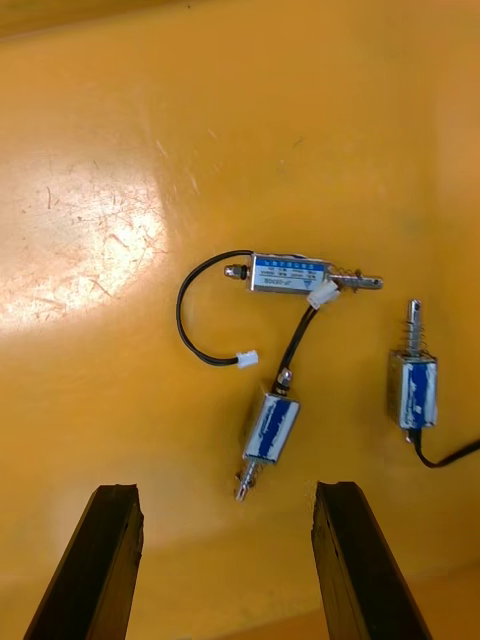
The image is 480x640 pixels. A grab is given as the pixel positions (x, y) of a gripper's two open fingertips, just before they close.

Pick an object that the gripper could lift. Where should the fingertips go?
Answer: [[228, 390], [314, 419]]

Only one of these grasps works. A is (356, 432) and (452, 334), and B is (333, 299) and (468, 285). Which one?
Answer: A

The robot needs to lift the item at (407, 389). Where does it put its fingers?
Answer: [[358, 405], [449, 380]]

